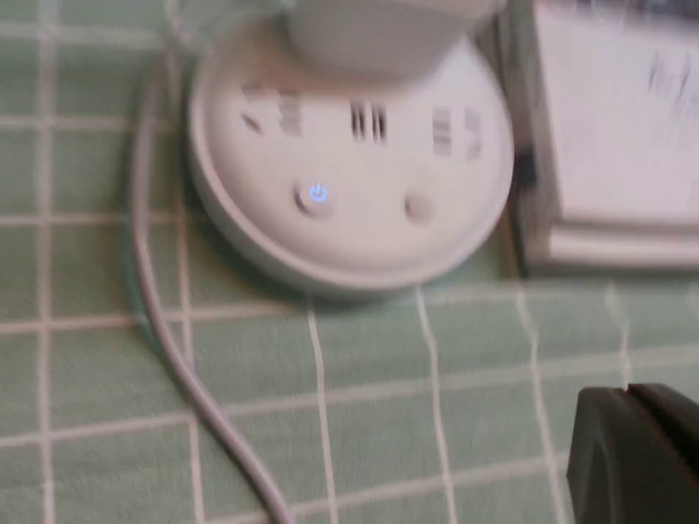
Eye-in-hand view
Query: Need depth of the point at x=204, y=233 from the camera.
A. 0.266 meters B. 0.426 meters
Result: A. 0.266 meters
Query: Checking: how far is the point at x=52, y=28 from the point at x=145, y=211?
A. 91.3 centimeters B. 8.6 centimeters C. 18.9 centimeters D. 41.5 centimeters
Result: B. 8.6 centimeters
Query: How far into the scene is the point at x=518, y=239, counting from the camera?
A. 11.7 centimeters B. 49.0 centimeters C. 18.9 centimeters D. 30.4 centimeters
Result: D. 30.4 centimeters
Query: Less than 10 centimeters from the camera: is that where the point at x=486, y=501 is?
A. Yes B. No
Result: B. No
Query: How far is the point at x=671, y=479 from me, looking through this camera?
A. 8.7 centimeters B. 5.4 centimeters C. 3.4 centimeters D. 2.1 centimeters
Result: A. 8.7 centimeters
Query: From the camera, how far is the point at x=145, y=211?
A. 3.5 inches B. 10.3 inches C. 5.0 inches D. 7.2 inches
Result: B. 10.3 inches
